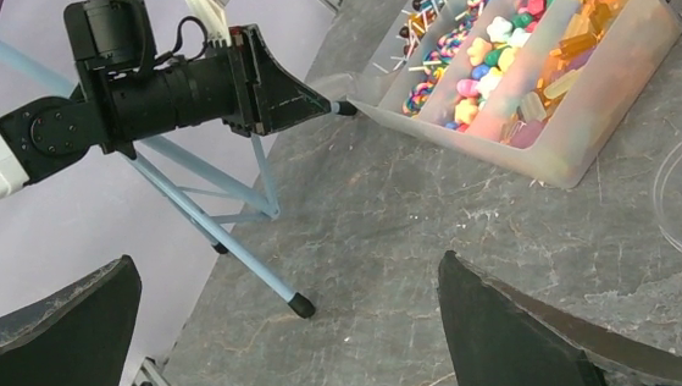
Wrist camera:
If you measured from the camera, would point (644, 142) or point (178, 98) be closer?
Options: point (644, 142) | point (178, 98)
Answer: point (644, 142)
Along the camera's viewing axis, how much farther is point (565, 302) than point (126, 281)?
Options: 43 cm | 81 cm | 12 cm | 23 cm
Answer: 23 cm
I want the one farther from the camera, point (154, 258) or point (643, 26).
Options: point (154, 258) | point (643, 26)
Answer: point (154, 258)
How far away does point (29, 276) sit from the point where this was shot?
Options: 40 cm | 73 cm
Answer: 73 cm
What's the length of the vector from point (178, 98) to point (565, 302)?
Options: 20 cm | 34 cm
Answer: 34 cm
